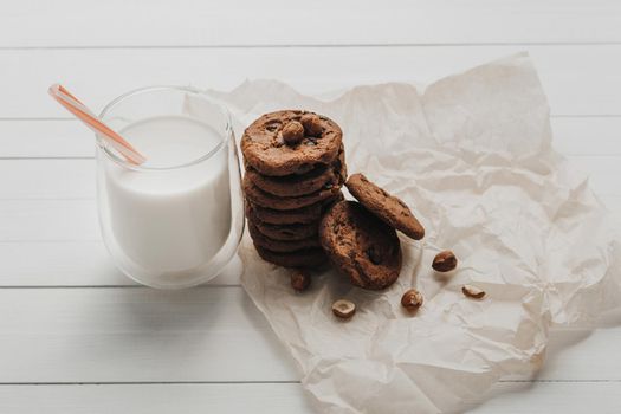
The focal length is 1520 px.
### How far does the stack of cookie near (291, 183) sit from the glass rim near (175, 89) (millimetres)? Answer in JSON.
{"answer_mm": 92}

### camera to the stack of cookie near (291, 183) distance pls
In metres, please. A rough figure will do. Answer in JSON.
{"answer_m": 0.88}

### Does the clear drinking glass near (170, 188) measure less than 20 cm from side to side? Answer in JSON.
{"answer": true}

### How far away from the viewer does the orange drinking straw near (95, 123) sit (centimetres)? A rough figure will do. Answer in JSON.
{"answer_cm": 84}

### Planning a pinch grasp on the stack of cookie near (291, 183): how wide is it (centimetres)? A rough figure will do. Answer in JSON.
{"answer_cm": 6}

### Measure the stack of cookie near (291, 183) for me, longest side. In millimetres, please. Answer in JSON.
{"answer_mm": 91}

